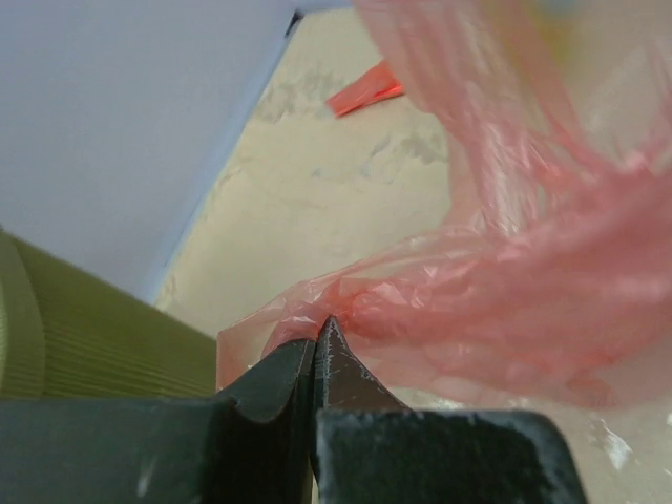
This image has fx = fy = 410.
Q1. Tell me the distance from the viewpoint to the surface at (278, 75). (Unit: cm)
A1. 70.4

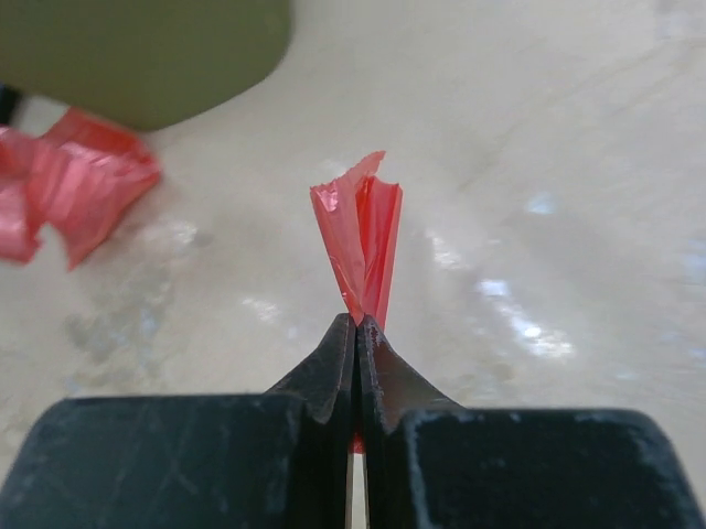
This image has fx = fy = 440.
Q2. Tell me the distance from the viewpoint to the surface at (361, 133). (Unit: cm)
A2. 34.5

